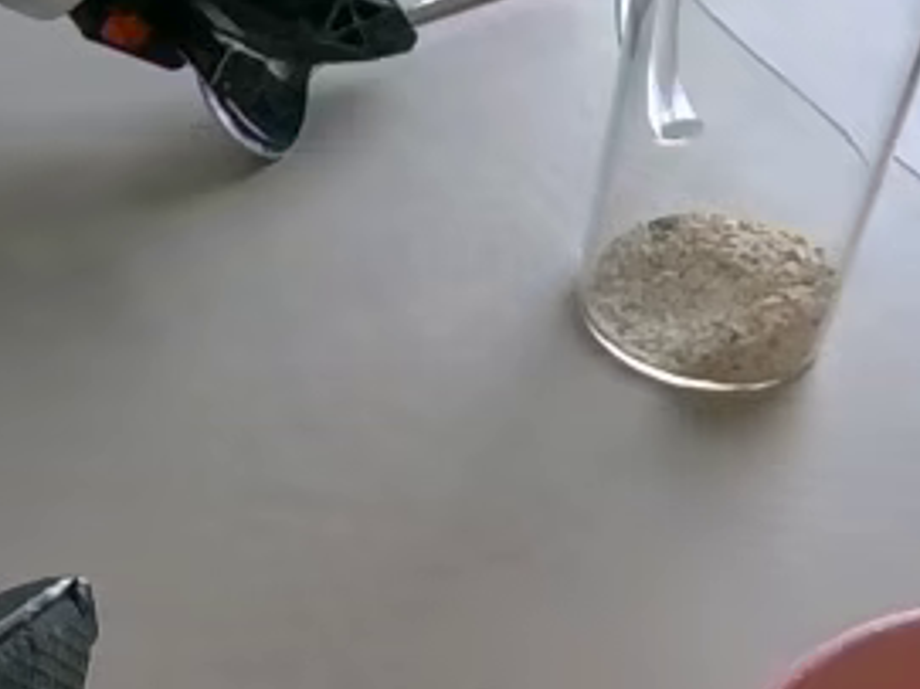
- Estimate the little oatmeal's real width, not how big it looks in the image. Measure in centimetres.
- ~5.0 cm.
